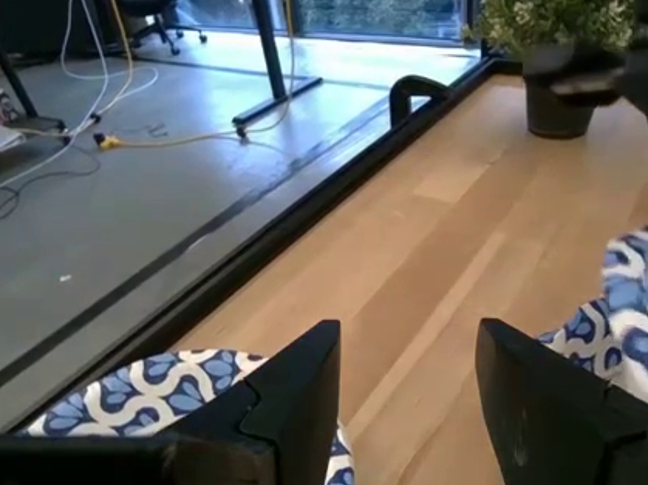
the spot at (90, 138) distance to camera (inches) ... 122.7
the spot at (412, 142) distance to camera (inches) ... 22.4
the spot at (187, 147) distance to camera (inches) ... 110.7
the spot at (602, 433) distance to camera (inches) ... 2.3
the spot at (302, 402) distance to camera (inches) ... 2.8
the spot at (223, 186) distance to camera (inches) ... 94.6
